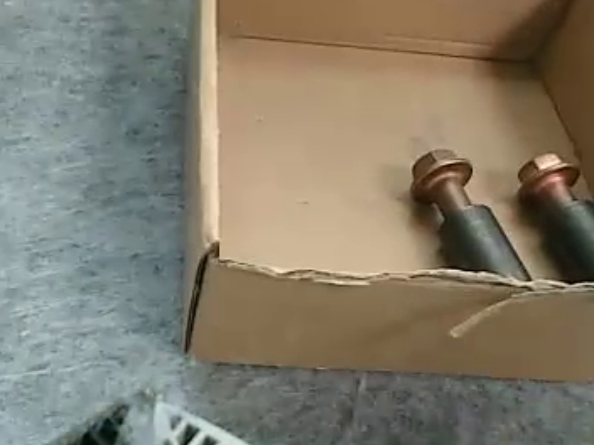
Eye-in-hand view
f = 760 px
Before the grasp: does the copper bolt at <439, 171> fit within a 4.6 cm grip aperture? Answer in JSON.
=> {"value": true}
Tell me which of the copper bolt at <439, 171> and the cardboard box at <353, 51> is more distant from the lens. Answer in JSON.
=> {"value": "cardboard box"}
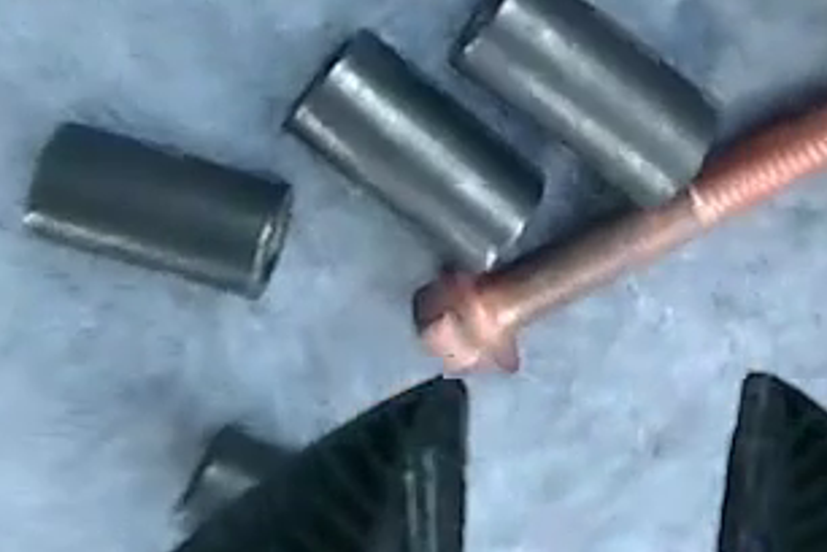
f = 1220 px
Tell me which of the bolt at <471, 317> and the dark cylindrical metal sleeve at <539, 41> is more distant from the lens. Answer in JSON.
=> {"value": "bolt"}
